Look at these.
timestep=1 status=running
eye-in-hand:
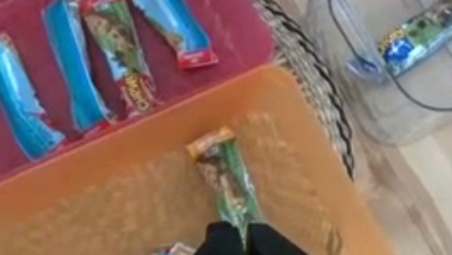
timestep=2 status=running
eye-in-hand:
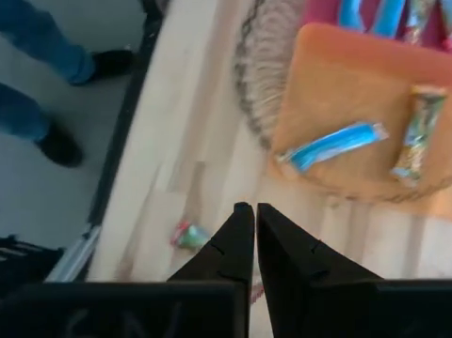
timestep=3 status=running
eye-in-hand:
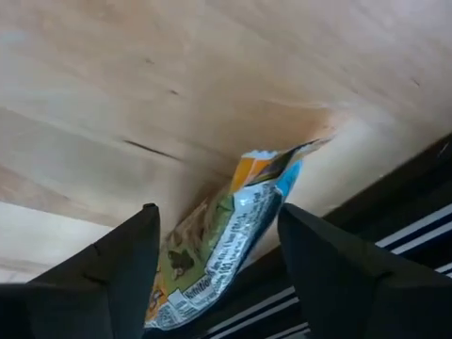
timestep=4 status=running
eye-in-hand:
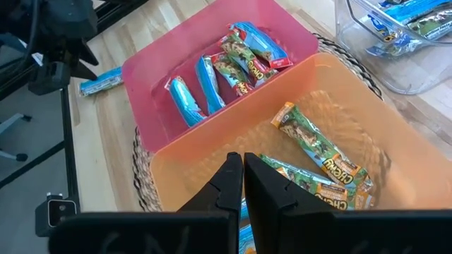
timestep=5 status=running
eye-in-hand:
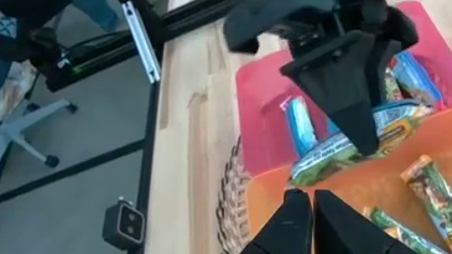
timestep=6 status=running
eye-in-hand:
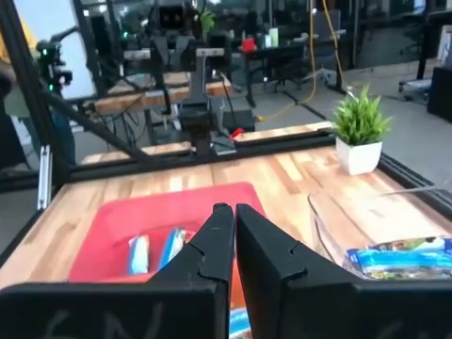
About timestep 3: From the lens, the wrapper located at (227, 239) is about 9.6 centimetres away.
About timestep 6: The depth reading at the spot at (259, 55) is 403.3 centimetres.
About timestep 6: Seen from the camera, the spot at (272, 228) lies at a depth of 8.4 centimetres.
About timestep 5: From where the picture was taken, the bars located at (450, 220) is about 34.4 centimetres away.
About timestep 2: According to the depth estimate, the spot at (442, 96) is 37.8 centimetres from the camera.
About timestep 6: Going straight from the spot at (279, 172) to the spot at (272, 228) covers 62.1 centimetres.
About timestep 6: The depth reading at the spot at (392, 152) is 257.4 centimetres.
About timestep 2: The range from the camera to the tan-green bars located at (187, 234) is 37.7 centimetres.
